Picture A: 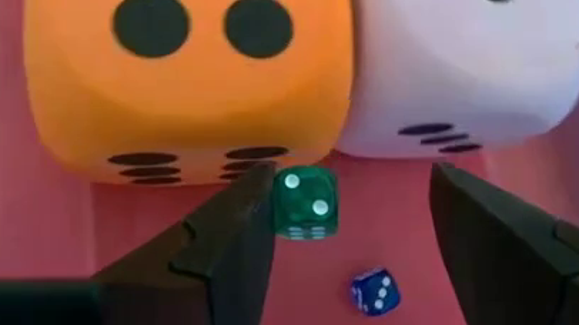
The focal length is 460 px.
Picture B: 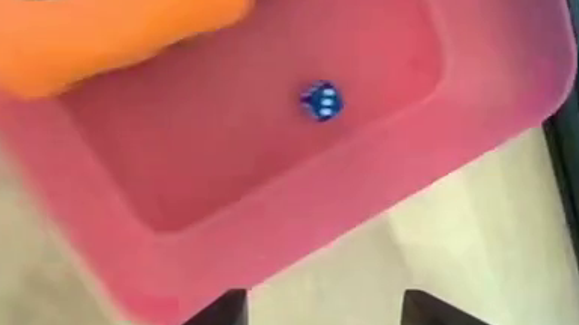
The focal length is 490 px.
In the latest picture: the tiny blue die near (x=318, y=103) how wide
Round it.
2 cm
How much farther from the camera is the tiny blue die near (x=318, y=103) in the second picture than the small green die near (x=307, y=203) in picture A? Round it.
12 cm
